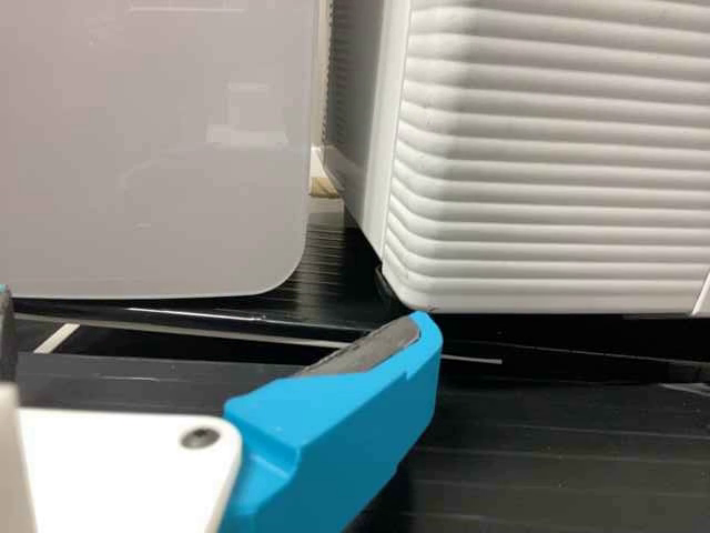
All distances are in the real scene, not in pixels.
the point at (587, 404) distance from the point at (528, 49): 16.9 cm
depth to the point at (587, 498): 19.3 cm
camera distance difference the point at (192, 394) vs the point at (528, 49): 4.2 cm
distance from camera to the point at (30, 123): 21.9 cm
